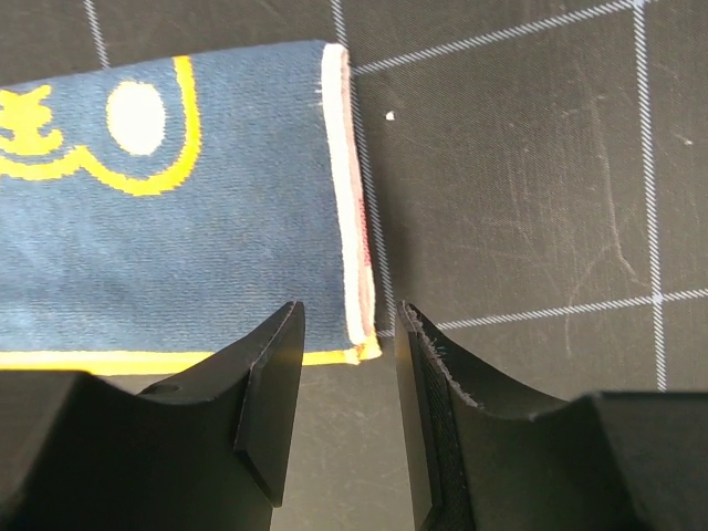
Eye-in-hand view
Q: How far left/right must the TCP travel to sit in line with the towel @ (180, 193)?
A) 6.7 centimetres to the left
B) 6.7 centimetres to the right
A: A
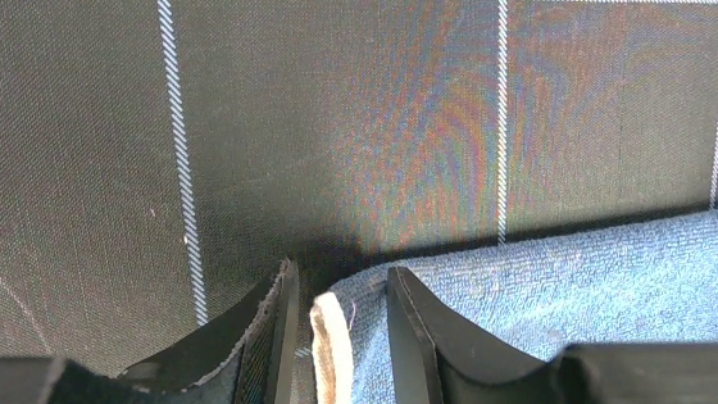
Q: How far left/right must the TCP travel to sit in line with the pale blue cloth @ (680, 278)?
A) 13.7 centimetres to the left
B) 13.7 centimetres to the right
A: B
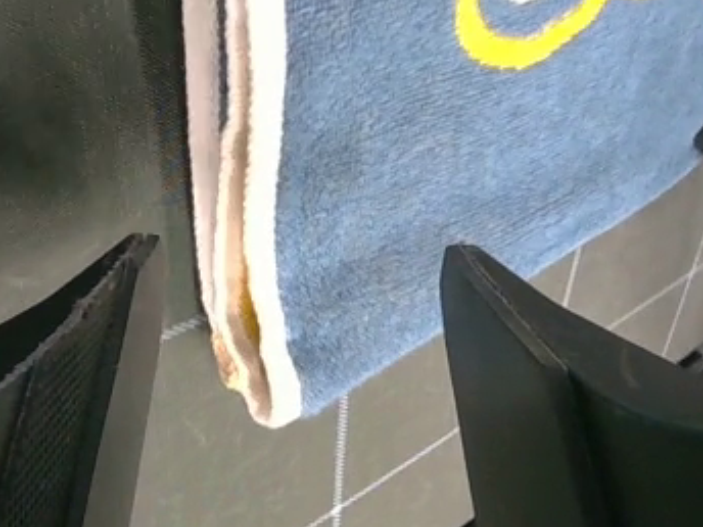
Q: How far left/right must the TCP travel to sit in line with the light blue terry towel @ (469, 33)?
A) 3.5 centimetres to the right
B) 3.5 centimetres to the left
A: A
